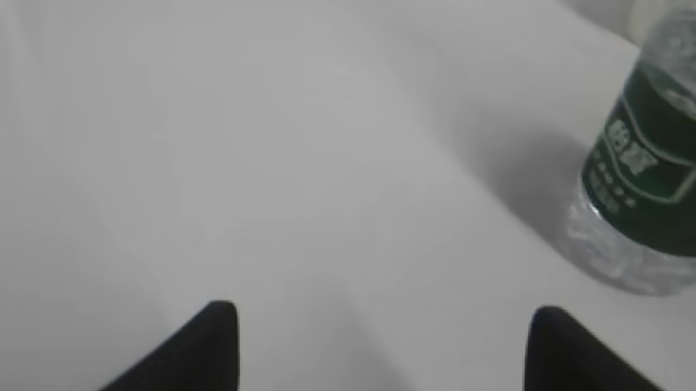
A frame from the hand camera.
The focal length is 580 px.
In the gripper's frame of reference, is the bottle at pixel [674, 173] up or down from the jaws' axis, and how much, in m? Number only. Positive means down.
-0.015
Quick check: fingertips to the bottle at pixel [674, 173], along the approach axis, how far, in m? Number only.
0.062
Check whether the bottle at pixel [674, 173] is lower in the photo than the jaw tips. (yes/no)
no
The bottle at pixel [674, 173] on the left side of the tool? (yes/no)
no
